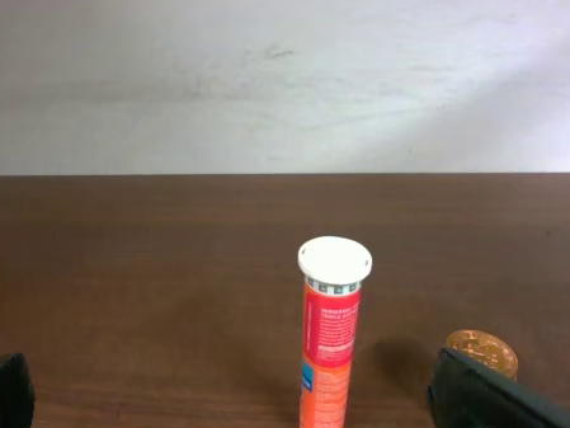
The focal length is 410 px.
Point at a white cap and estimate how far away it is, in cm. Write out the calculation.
Position in the image: (333, 258)
Edges: (298, 260), (371, 260)
Apparent size = 371 − 298 = 73 px
True size ≈ 3.2 cm
Distance = focal length × true size ÷ apparent size = 410 × 3.2 ÷ 73 = 18.0 cm
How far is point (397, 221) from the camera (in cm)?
48.5
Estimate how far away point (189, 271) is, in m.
0.428
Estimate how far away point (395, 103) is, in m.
0.554
